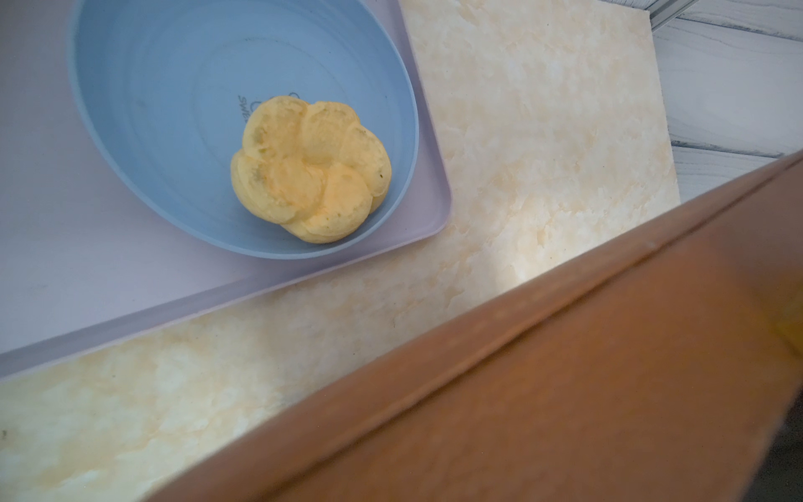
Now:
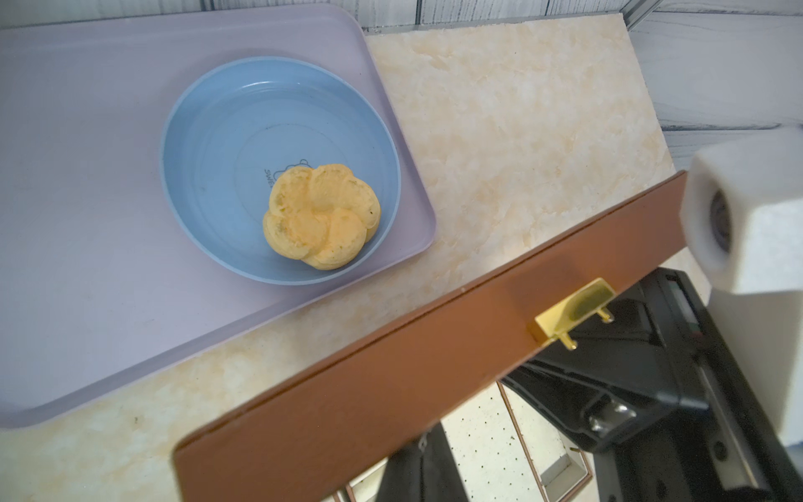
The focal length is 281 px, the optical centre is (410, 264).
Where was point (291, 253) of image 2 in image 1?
[269, 214]
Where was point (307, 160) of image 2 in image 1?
[298, 95]
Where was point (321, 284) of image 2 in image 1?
[306, 261]
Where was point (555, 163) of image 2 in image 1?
[574, 157]
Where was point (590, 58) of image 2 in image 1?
[617, 51]
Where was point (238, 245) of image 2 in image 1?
[191, 193]
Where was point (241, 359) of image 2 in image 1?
[184, 351]
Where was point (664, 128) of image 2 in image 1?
[671, 142]
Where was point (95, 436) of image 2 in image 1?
out of view
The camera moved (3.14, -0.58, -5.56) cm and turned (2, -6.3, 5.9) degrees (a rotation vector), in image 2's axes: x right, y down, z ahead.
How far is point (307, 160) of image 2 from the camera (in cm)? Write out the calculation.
In image 1: (298, 95)
Lens distortion: small, but non-square pixels can throw off triangulation
Estimated depth ≈ 27.5 cm
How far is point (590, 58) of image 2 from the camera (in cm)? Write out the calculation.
In image 1: (617, 51)
Lens distortion: small, but non-square pixels can throw off triangulation
Estimated depth ≈ 44.6 cm
